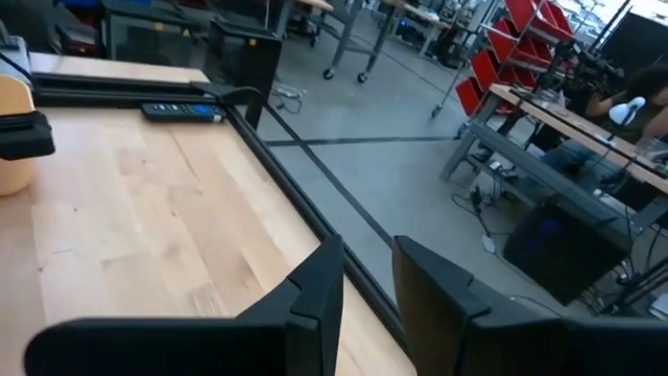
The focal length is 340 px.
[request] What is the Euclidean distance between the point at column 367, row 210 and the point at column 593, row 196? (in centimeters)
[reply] ~139 cm.
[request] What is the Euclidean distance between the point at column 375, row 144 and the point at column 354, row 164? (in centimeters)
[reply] ~50 cm.
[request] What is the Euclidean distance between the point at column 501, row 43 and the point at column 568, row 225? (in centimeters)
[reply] ~229 cm.
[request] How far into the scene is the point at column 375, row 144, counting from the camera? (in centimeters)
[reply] ~289 cm.
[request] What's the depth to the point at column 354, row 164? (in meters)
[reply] ~2.48 m.
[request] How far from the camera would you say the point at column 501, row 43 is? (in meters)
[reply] ~3.42 m.
